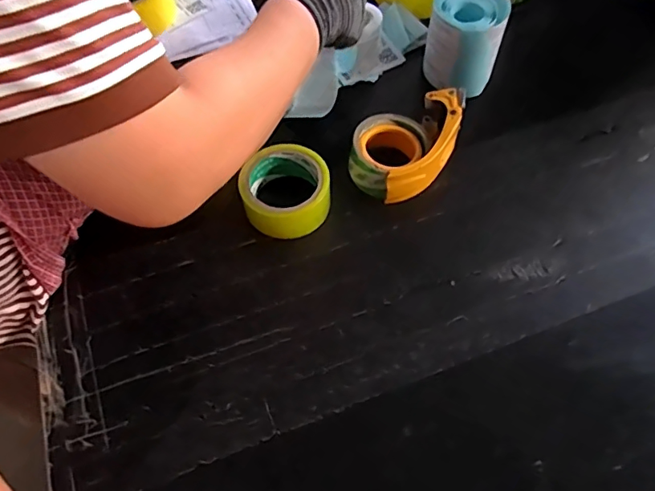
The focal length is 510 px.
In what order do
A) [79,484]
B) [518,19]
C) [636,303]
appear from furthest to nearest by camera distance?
[518,19] → [636,303] → [79,484]

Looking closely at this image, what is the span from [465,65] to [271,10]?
25.9 centimetres

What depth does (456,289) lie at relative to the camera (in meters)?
0.522

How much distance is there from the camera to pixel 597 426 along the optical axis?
0.443m

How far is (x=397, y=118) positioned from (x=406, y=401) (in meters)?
0.311

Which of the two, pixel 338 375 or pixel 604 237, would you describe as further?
pixel 604 237

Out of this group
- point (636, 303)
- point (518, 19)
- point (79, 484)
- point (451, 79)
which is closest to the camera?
point (79, 484)

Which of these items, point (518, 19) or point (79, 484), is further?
point (518, 19)

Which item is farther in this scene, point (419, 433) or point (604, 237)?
point (604, 237)

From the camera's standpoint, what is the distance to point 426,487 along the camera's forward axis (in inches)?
16.84

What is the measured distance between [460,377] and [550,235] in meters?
0.194

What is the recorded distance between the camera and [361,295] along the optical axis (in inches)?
20.53

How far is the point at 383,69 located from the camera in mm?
685

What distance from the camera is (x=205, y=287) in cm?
53.0

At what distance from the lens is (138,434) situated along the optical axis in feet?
1.506

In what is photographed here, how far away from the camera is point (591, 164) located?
0.595 meters

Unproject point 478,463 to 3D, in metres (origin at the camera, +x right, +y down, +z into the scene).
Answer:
(0.130, 0.188, 0.435)

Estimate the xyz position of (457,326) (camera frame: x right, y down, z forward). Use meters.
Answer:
(0.130, 0.081, 0.502)

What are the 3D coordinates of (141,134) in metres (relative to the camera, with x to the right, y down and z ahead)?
(-0.118, -0.071, 0.321)

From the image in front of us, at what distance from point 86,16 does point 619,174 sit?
56.6 centimetres

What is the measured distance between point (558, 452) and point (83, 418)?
1.400 ft

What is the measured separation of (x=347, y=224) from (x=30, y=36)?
0.359 metres

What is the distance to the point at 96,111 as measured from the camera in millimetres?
297
